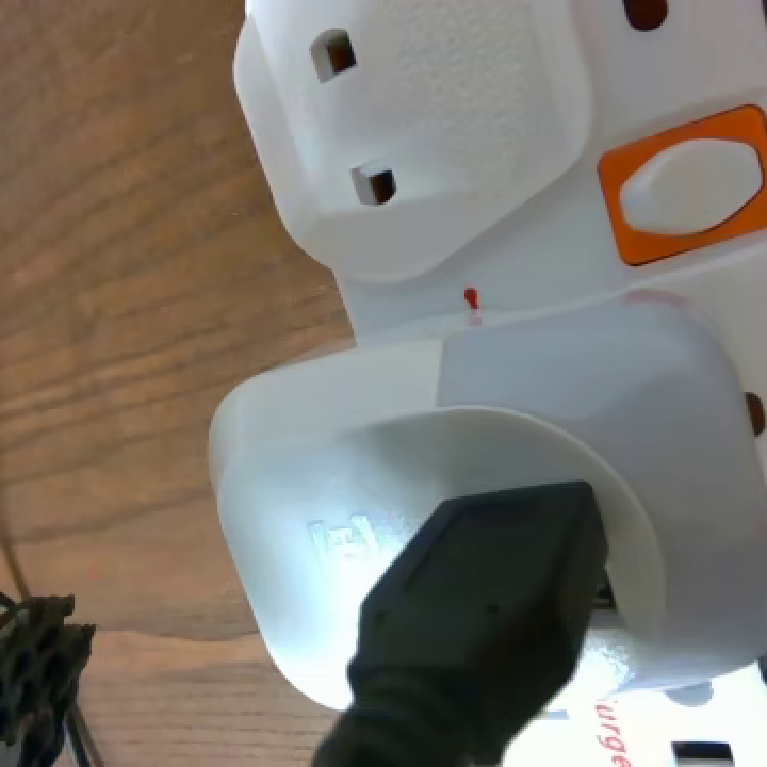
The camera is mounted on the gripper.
Query: In its own camera frame, must the tool tip rise or drop to point straight at the black plug?
Result: up
Query: How far left or right of the fingertips is the black plug?
Result: right by 0.6 cm
